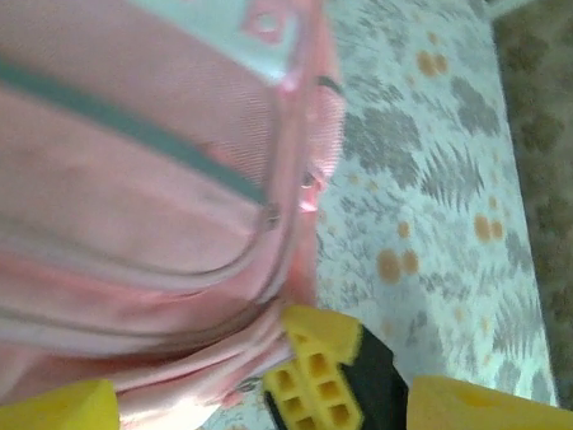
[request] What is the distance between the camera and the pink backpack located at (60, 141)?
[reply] ~200mm.
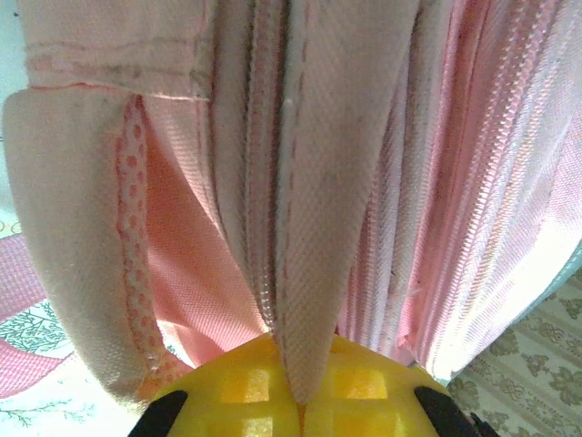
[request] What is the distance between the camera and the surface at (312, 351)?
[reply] ~73mm.
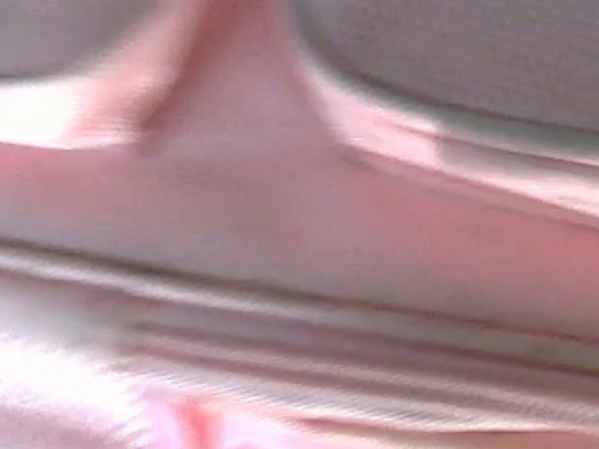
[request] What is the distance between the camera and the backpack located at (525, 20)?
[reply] ~106mm.
